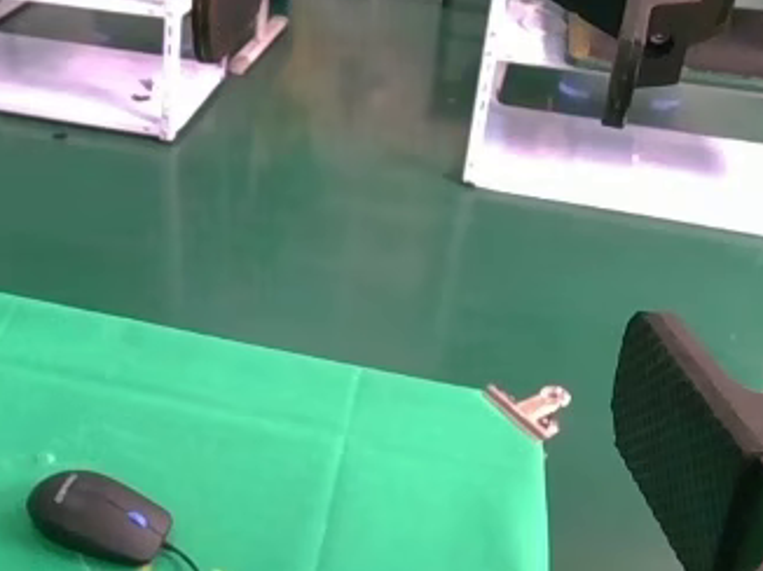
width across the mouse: 2.2 inches.
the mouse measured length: 3.9 inches.
